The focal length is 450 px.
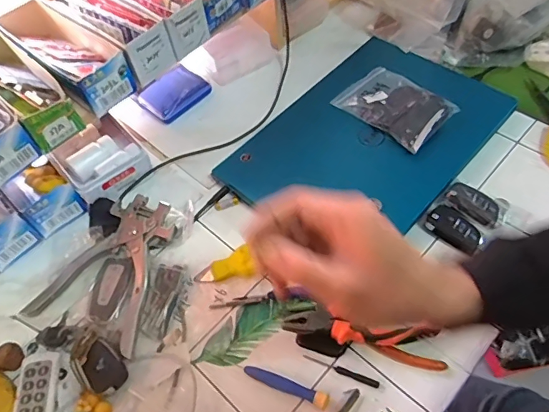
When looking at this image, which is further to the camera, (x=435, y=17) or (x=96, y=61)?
(x=435, y=17)

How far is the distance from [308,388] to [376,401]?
0.066 m

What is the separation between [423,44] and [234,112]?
0.999 ft

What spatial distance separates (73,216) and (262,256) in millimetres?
365

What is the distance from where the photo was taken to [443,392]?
0.429 meters

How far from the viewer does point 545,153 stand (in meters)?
0.568

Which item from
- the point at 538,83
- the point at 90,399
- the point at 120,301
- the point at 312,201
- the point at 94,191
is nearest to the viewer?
the point at 312,201

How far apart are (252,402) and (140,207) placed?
26.4cm

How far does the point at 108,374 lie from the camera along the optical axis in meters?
0.451

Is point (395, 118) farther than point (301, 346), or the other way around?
point (395, 118)

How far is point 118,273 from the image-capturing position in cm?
51.6

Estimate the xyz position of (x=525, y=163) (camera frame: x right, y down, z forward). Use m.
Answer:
(0.314, -0.053, 0.565)

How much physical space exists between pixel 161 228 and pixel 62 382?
0.625 feet

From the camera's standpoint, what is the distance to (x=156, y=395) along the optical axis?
0.446 metres

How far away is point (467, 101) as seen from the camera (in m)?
0.576

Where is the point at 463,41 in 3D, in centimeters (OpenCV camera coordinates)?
(28.3, -24.7, 67.9)

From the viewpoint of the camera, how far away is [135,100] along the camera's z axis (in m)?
0.677

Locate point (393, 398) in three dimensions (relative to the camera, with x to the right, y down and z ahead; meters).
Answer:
(0.114, 0.184, 0.432)

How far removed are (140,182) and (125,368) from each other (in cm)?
23.7

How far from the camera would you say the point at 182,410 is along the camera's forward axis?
1.426ft

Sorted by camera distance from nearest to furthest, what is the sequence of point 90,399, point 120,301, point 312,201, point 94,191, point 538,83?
point 312,201, point 90,399, point 120,301, point 94,191, point 538,83

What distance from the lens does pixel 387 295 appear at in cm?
27.6

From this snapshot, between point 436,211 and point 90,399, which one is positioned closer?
point 90,399
